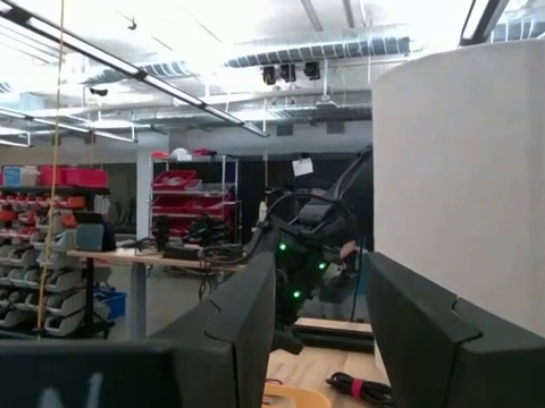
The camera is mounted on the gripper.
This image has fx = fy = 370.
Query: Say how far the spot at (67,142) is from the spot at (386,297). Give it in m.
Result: about 6.27 m
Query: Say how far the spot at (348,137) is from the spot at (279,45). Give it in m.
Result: about 1.85 m
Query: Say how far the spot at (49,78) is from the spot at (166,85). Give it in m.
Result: about 1.38 m
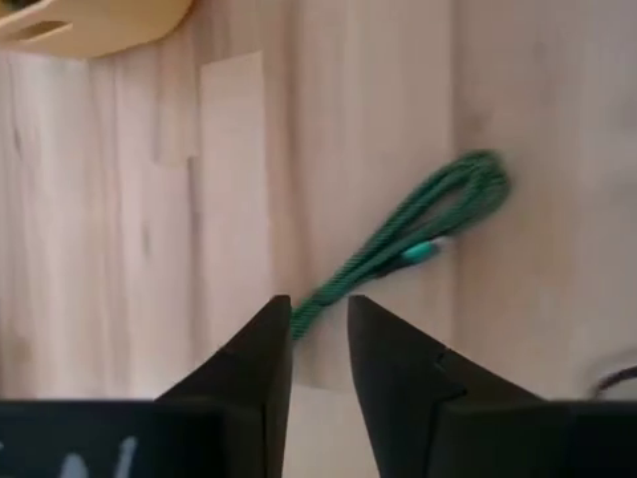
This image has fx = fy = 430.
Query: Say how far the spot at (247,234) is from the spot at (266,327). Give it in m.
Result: about 0.16 m
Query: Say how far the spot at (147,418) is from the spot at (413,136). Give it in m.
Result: about 0.18 m
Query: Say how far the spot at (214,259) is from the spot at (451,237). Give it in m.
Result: about 0.13 m
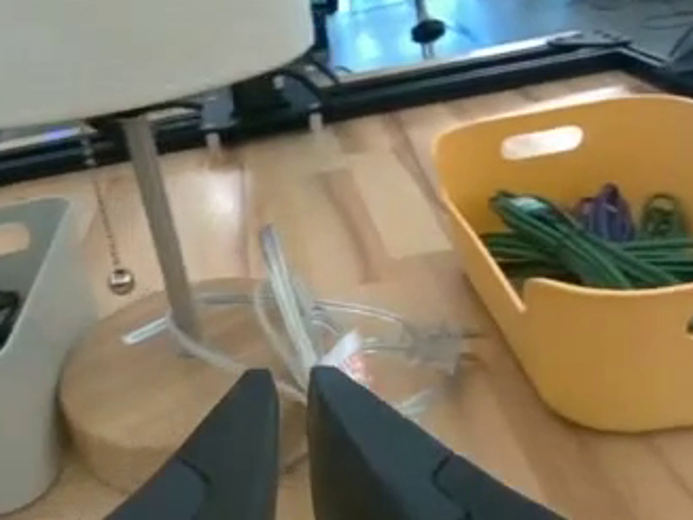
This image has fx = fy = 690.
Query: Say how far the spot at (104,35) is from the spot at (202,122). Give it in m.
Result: about 0.53 m
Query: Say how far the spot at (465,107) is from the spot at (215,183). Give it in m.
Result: about 0.27 m
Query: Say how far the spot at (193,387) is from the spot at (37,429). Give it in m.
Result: about 0.07 m
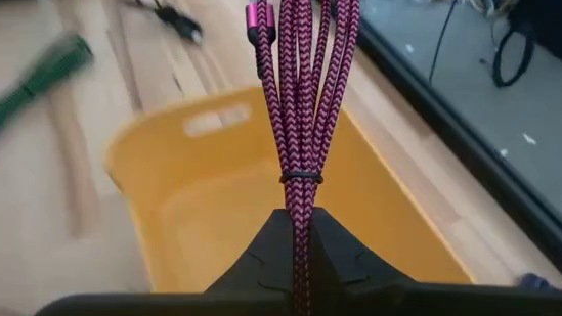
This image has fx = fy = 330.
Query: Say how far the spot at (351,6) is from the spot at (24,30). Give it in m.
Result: about 0.38 m
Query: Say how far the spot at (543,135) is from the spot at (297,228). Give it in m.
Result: about 1.91 m
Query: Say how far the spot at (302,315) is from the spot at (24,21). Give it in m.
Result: about 0.43 m
